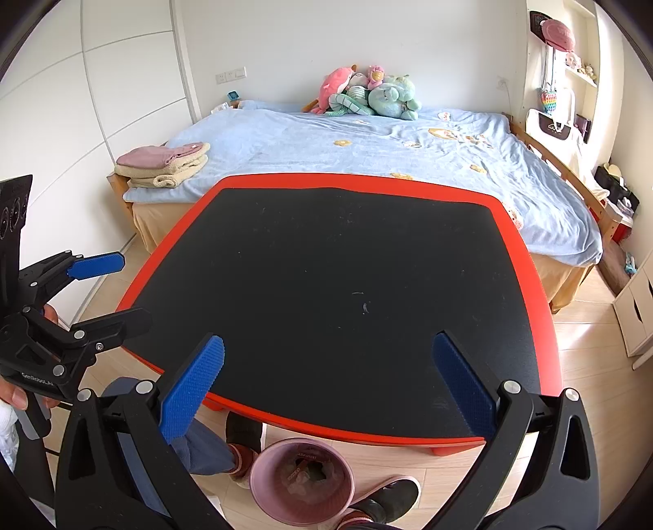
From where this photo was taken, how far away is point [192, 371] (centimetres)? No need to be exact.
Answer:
Around 8 centimetres.
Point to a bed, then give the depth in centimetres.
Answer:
[367, 155], 81 centimetres
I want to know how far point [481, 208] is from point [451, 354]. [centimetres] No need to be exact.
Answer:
Around 49 centimetres.
